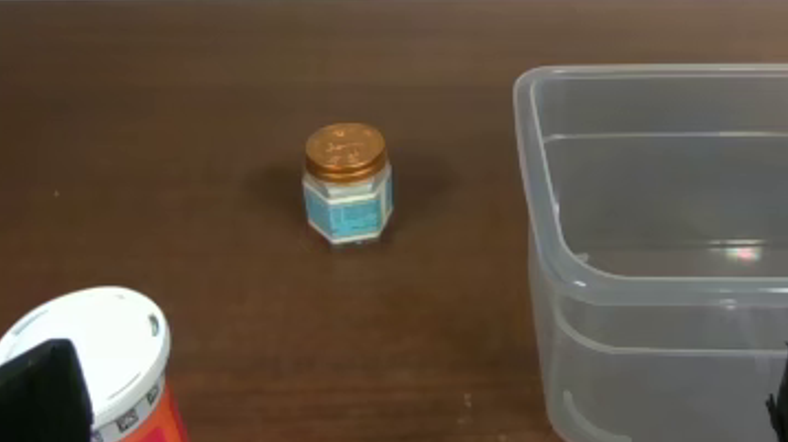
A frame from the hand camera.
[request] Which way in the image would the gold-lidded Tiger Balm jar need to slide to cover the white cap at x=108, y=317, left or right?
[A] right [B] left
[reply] [B] left
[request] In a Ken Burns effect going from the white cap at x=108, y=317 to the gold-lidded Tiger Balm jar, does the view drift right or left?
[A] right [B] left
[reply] [A] right
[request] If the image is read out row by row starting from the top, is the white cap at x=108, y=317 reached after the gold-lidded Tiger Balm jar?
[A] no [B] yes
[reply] [B] yes
